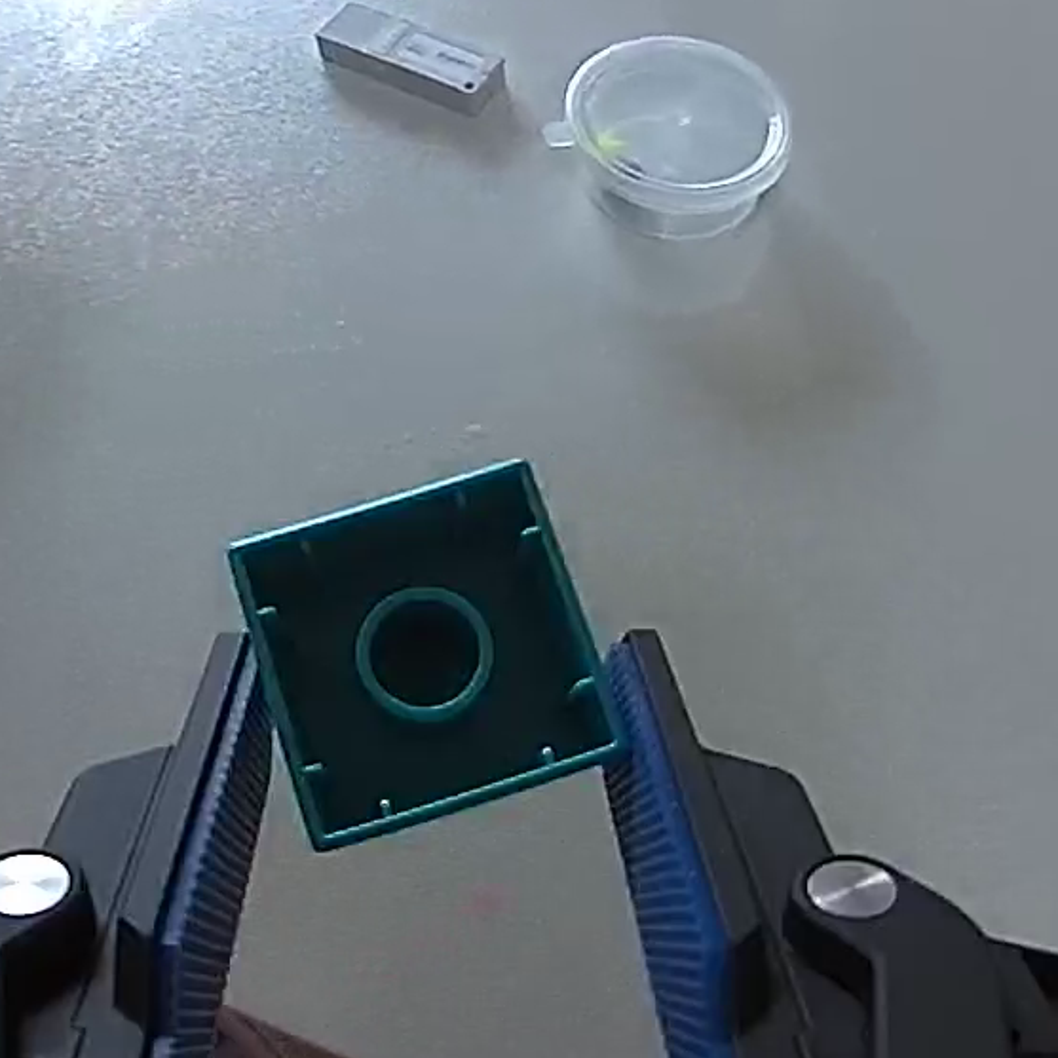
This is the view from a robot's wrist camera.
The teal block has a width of 3.2cm.
